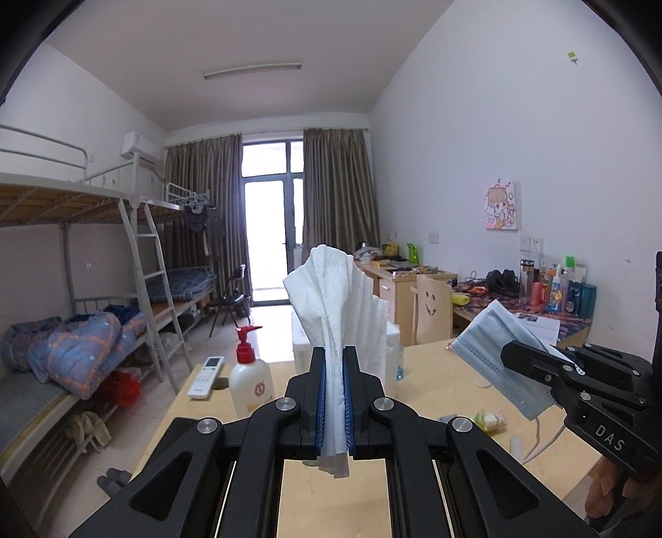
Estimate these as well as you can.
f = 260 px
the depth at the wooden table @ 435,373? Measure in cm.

Approximately 54.5 centimetres.

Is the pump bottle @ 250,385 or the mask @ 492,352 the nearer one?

The mask.

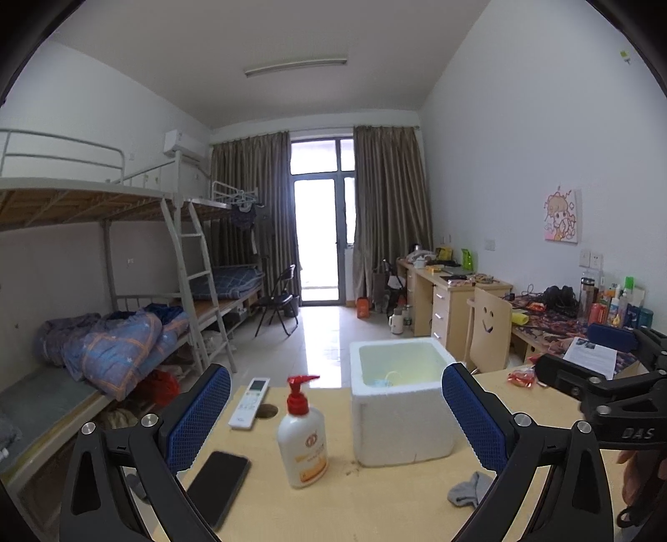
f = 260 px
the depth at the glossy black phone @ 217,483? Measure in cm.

Approximately 28.5 centimetres.

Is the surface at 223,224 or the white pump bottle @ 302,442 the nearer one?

The white pump bottle @ 302,442.

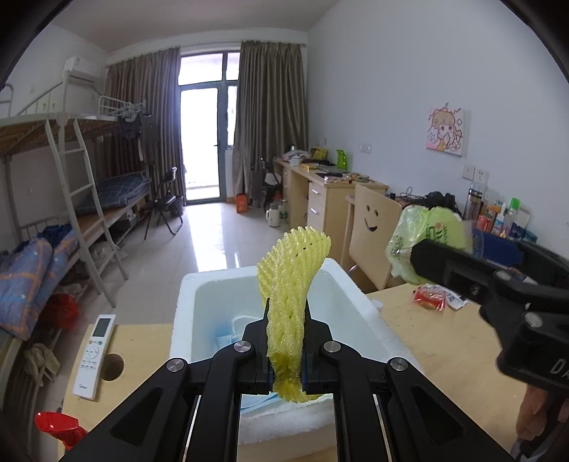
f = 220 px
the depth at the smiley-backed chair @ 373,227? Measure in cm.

Approximately 92.6 centimetres.

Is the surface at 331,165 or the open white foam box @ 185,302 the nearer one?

The open white foam box @ 185,302.

